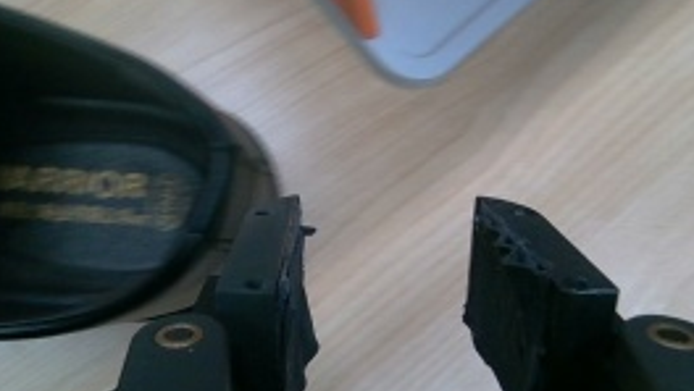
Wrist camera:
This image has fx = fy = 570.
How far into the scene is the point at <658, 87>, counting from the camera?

27.4cm

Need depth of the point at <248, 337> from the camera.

7.7cm

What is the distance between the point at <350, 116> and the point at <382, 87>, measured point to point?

1.9cm

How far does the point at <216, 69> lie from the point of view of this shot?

23.4cm

